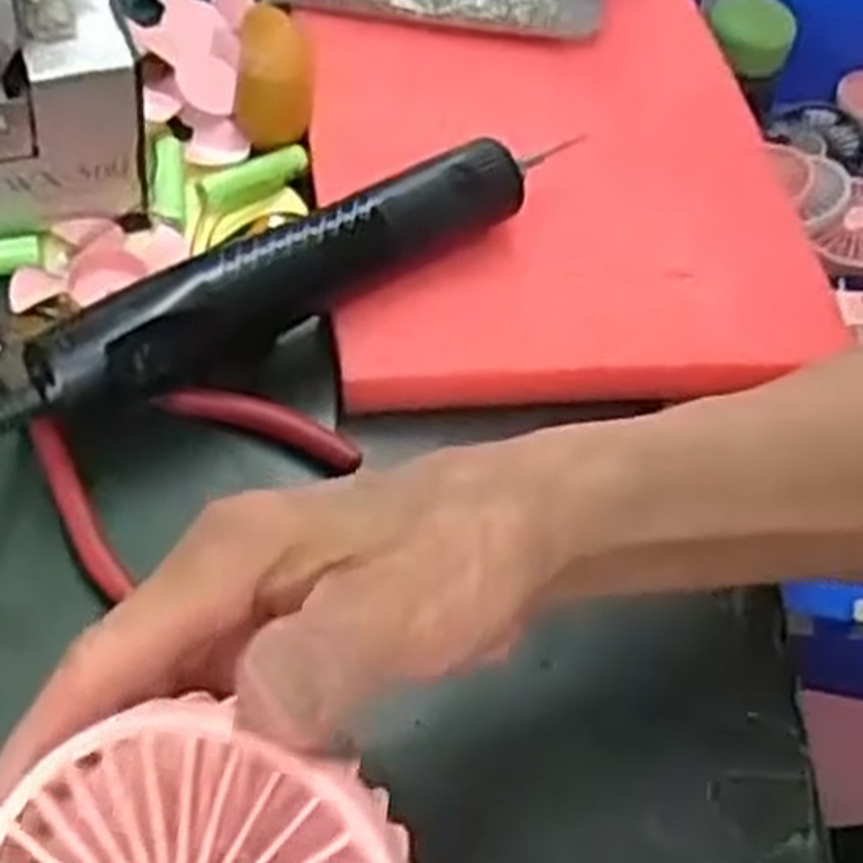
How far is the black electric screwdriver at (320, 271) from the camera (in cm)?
45.0
